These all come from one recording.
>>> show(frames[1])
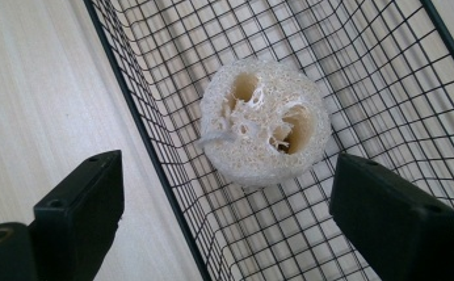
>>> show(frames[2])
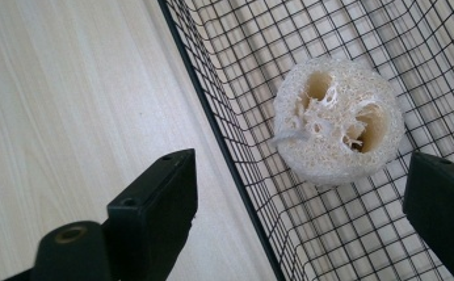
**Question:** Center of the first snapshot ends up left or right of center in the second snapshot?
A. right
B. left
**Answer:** A.

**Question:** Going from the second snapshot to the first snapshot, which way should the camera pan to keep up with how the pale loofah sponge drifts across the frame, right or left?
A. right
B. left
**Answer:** B.

